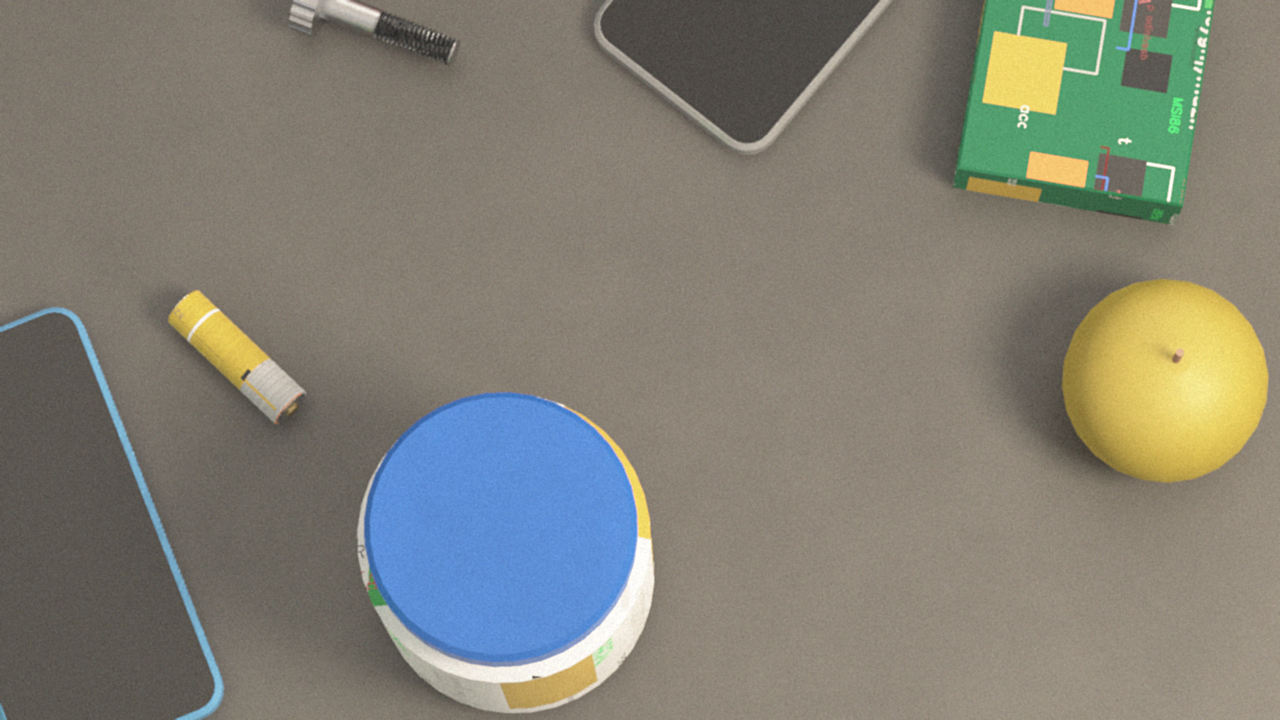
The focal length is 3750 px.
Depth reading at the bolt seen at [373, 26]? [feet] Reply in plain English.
Approximately 4.1 ft.

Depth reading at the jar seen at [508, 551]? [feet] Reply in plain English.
Approximately 3.7 ft.

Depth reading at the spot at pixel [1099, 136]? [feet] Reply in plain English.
Approximately 4.0 ft.

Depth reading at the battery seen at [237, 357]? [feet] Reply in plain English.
Approximately 4.0 ft.

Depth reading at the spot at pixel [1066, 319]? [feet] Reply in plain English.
Approximately 4.0 ft.

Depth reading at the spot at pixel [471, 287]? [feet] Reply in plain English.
Approximately 4.0 ft.

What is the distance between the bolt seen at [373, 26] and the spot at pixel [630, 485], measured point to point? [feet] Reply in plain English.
Around 0.7 ft.

